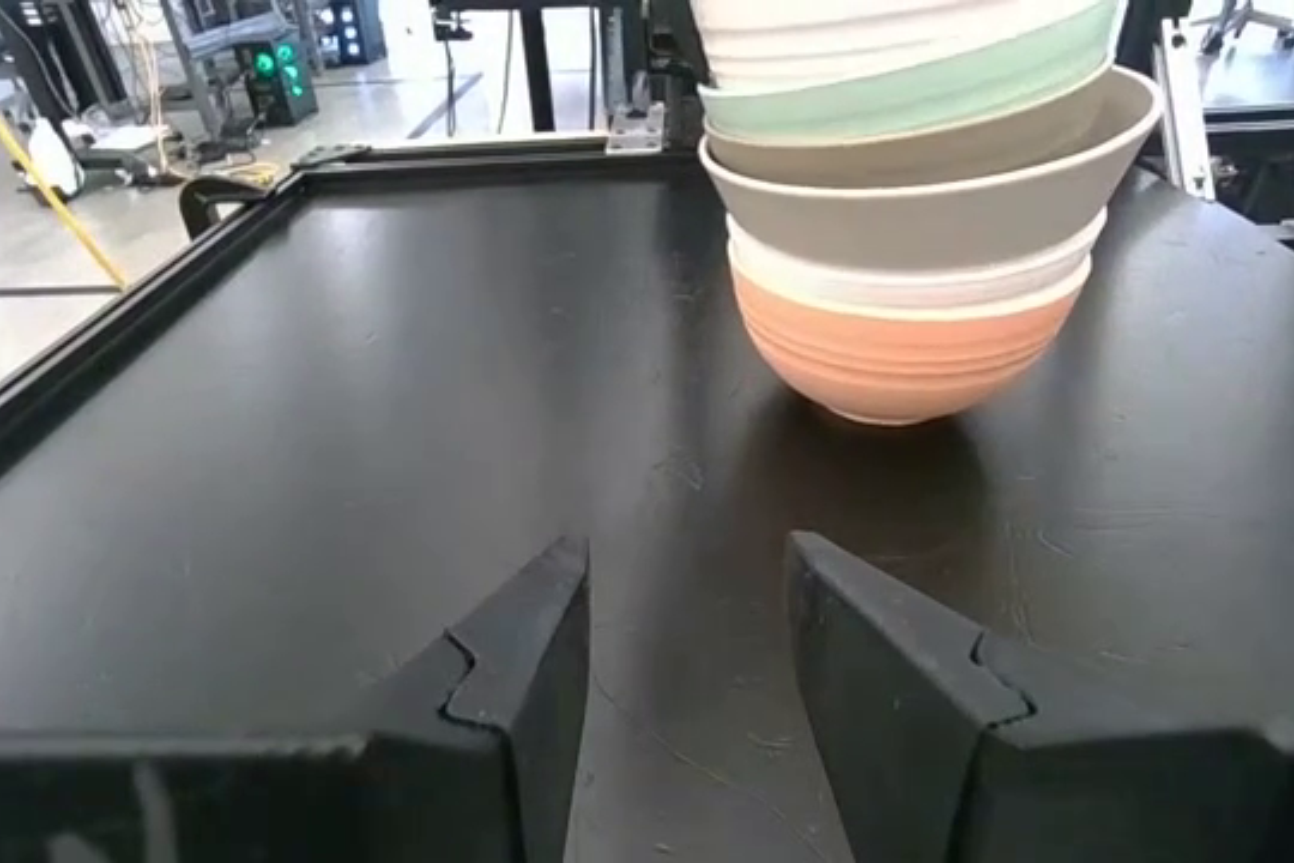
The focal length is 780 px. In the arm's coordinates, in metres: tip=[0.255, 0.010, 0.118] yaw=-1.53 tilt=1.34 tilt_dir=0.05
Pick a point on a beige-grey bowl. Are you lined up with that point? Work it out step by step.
Beige-grey bowl: pixel (988, 145)
Spot straight below the gripper: below the picture
Gap right in the picture ≈ 0.107 m
Gap up in the picture ≈ 0.170 m
Picture right, in the arm's axes = (cos(yaw), sin(yaw)) = (cos(-1.53), sin(-1.53)) = (0.041, -0.999)
Picture up, in the arm's axes = (-sin(yaw), cos(yaw)) = (0.999, 0.041)
Move = gap right × picture right + gap up × picture up = 0.107 × (0.041, -0.999) + 0.170 × (0.999, 0.041) = (0.174, -0.100) m
Target = tip + move = (0.255, 0.010) + (0.174, -0.100) = (0.429, -0.090) m
Distance to move = √(0.174² + (-0.100)²) = 0.201 m
Lined up (within 0.02 m)? 0.201 ≥ 0.02, so no
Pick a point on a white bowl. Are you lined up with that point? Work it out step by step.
White bowl: pixel (823, 286)
Spot straight below the gripper: below the picture
Gap right in the picture ≈ 0.062 m
Gap up in the picture ≈ 0.184 m
Picture right, in the arm's axes = (cos(yaw), sin(yaw)) = (cos(-1.53), sin(-1.53)) = (0.041, -0.999)
Picture up, in the arm's axes = (-sin(yaw), cos(yaw)) = (0.999, 0.041)
Move = gap right × picture right + gap up × picture up = 0.062 × (0.041, -0.999) + 0.184 × (0.999, 0.041) = (0.186, -0.054) m
Target = tip + move = (0.255, 0.010) + (0.186, -0.054) = (0.441, -0.044) m
Distance to move = √(0.186² + (-0.054)²) = 0.194 m
Lined up (within 0.02 m)? 0.194 ≥ 0.02, so no
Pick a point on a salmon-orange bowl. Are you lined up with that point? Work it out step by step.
Salmon-orange bowl: pixel (892, 367)
Spot straight below the gripper: below the picture
Gap right in the picture ≈ 0.088 m
Gap up in the picture ≈ 0.175 m
Picture right, in the arm's axes = (cos(yaw), sin(yaw)) = (cos(-1.53), sin(-1.53)) = (0.041, -0.999)
Picture up, in the arm's axes = (-sin(yaw), cos(yaw)) = (0.999, 0.041)
Move = gap right × picture right + gap up × picture up = 0.088 × (0.041, -0.999) + 0.175 × (0.999, 0.041) = (0.178, -0.081) m
Target = tip + move = (0.255, 0.010) + (0.178, -0.081) = (0.433, -0.071) m
Distance to move = √(0.178² + (-0.081)²) = 0.196 m
Lined up (within 0.02 m)? 0.196 ≥ 0.02, so no
